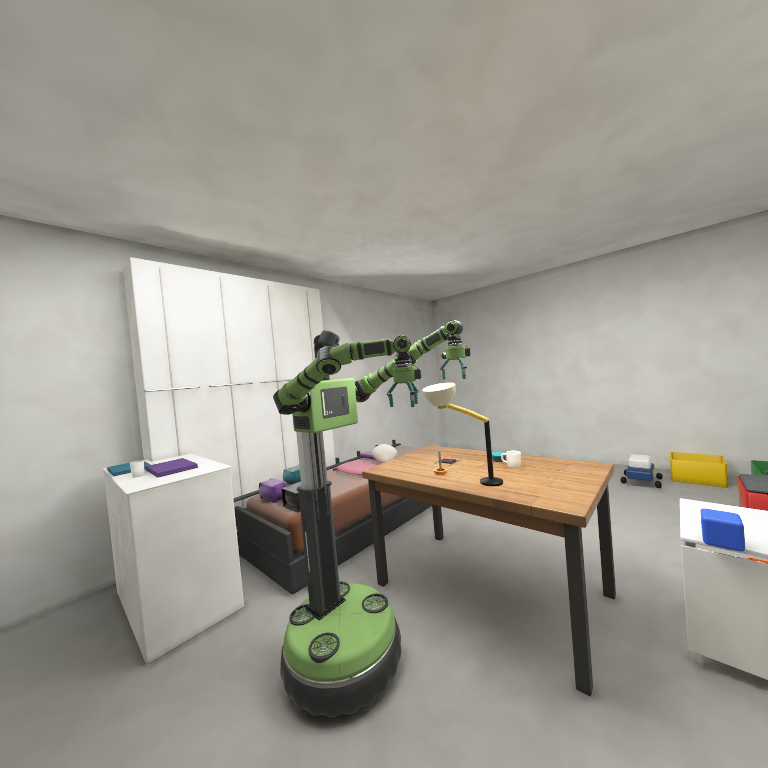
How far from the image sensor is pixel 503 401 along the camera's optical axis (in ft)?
16.582

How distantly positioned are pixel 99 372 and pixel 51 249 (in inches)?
35.97

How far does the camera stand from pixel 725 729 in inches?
45.92

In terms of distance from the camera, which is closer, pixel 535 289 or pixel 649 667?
pixel 649 667

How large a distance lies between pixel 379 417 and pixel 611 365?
313.1 cm

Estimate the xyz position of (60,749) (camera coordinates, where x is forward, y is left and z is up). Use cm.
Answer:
(129.9, 132.6, -149.8)

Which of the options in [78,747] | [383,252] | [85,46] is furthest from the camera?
[383,252]

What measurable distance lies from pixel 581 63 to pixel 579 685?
8.821 ft

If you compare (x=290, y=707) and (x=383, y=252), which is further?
(x=383, y=252)

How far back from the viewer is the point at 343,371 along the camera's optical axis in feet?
13.807

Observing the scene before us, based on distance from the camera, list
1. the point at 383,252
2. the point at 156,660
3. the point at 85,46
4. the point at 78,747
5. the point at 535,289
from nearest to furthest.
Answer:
the point at 85,46 < the point at 78,747 < the point at 156,660 < the point at 383,252 < the point at 535,289

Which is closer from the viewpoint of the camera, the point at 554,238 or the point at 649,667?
the point at 649,667

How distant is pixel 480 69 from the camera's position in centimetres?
138.2

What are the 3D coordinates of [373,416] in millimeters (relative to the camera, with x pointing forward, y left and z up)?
(4579, 152, -469)

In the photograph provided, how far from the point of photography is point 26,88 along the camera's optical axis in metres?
1.289

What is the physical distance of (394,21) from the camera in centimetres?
116.5

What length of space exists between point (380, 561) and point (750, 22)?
3159 millimetres

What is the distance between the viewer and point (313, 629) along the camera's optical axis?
4.929ft

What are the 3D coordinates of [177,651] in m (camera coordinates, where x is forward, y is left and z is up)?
(1.742, 1.135, -1.470)

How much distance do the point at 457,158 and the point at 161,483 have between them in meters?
2.584

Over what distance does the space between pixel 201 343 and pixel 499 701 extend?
2942 millimetres

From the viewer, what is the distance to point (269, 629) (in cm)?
184.1

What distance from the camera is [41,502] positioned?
2.181 m
